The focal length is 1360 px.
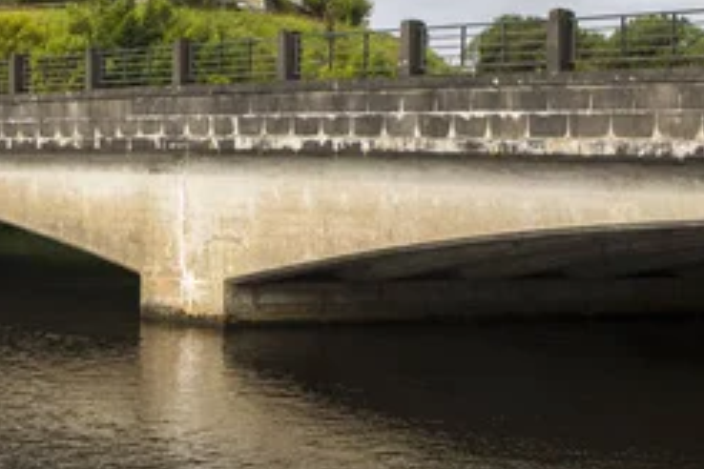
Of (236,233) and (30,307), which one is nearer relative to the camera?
(236,233)

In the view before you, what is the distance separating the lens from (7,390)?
18.6 meters

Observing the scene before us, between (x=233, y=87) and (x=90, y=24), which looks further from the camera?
(x=90, y=24)

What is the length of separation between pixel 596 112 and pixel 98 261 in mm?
25152

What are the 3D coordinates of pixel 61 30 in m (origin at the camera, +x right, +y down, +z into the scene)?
(-12.98, -9.16, 59.96)

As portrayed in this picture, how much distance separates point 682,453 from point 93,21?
42612 mm

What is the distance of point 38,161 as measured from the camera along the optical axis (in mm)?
26810

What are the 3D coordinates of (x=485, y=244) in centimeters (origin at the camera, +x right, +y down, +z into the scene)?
(195, 14, 2048)

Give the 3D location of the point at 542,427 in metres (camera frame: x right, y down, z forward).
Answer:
(2.29, 2.34, 16.88)

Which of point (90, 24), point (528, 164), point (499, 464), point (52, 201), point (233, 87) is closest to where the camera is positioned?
point (499, 464)

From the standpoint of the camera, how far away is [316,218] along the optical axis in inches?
846

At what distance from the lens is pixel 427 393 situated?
18.7 m

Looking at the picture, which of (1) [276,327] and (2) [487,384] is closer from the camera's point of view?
(2) [487,384]

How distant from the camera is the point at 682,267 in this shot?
83.7 ft

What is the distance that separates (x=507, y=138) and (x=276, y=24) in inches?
2234

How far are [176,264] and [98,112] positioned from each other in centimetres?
333

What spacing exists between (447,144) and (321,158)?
8.91 feet

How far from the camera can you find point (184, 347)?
2165 cm

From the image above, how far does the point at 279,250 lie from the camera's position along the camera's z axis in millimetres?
22087

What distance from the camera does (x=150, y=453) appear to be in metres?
14.9

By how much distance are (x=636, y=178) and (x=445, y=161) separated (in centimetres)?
309

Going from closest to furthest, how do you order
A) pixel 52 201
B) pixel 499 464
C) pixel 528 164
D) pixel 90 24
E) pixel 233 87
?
1. pixel 499 464
2. pixel 528 164
3. pixel 233 87
4. pixel 52 201
5. pixel 90 24

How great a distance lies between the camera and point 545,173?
18618 millimetres
